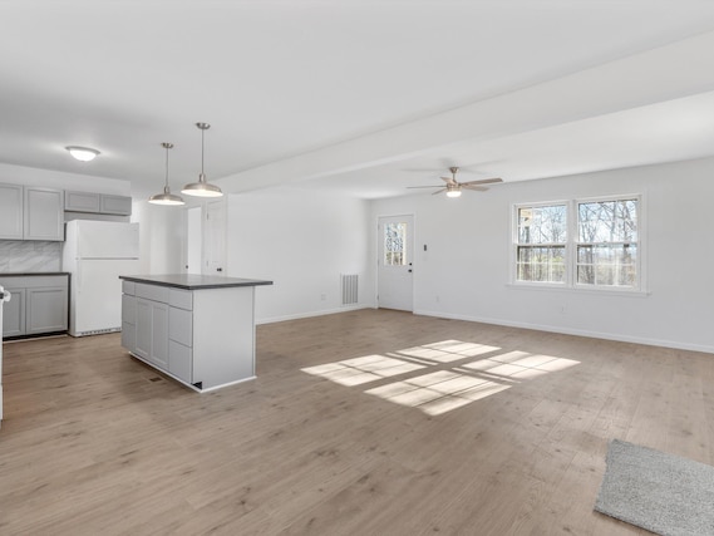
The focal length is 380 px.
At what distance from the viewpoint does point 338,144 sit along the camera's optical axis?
448cm

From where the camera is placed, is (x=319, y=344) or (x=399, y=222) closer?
(x=319, y=344)

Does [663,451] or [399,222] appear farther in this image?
[399,222]

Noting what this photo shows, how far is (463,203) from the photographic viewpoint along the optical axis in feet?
23.9

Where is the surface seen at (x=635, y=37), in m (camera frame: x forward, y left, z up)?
(2.40, -1.69, 1.40)

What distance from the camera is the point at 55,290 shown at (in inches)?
209

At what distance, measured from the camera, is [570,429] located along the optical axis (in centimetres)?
276

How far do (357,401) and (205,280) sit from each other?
6.18ft

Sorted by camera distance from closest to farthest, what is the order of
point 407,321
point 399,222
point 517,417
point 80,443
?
point 80,443
point 517,417
point 407,321
point 399,222

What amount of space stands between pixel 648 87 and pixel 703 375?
320 cm

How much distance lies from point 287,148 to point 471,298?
173 inches

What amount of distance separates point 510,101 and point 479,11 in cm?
114

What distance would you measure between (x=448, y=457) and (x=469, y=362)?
225cm

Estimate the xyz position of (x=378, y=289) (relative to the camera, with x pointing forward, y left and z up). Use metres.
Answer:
(8.85, -0.48, -0.49)

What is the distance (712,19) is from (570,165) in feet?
10.8

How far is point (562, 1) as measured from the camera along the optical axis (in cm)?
207

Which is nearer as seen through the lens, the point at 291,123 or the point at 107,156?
the point at 291,123

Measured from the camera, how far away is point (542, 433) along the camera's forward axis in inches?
106

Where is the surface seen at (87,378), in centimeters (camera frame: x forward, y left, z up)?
(358, 260, -106)

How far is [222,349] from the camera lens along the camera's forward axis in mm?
3434

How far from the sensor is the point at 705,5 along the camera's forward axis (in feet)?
6.96

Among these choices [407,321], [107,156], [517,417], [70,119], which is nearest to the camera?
[517,417]

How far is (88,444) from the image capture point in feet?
7.68
